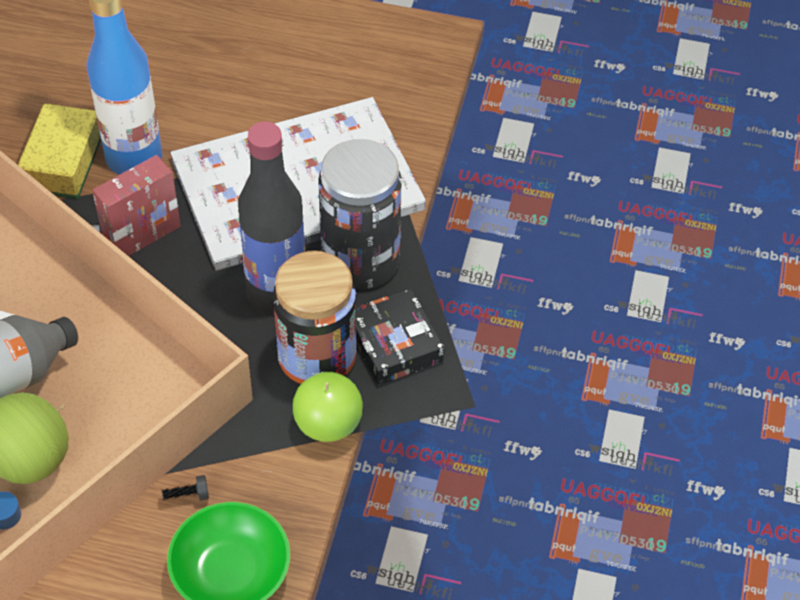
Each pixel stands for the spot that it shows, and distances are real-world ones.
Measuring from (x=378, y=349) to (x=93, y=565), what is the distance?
0.329m

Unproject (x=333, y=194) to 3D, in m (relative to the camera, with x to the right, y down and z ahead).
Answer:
(-0.062, -0.098, 1.432)

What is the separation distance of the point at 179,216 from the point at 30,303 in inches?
7.01

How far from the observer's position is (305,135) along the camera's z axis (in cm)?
163.9

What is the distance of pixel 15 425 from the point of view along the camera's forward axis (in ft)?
4.406

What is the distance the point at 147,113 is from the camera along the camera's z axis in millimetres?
1561

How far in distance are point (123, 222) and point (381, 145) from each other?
270mm

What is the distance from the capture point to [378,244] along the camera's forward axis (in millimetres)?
1480

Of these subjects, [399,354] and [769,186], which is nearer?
[399,354]

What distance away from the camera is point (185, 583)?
1333mm

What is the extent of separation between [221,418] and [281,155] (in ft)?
0.836

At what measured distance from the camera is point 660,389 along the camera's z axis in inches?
88.43

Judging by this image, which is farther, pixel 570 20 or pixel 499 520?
pixel 570 20

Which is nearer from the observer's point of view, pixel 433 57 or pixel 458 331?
pixel 433 57

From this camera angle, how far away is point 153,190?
1512 millimetres

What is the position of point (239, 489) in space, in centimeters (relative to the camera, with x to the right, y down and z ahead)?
(-14.6, 17.2, 140.5)

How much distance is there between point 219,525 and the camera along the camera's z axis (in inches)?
53.94
